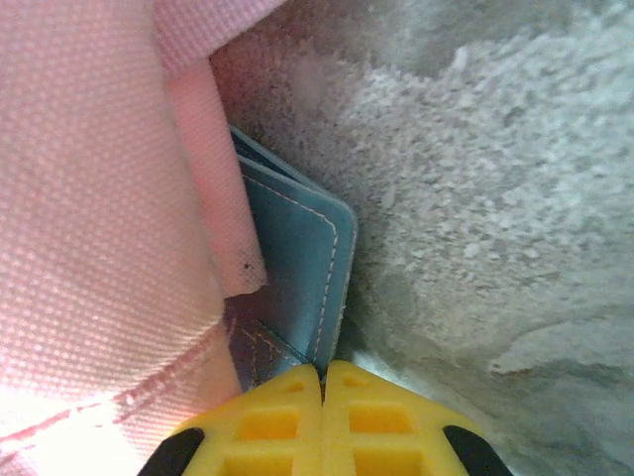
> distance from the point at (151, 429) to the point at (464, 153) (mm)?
About 73 mm, straight-line.
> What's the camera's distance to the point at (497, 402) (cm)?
7.5 cm, roughly.
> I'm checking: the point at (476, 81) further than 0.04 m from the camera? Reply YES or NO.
YES.
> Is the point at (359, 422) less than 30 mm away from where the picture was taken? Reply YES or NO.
NO.
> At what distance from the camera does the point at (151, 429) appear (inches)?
Estimated at 2.6 in.
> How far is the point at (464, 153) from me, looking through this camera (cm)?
Approximately 6.7 cm.
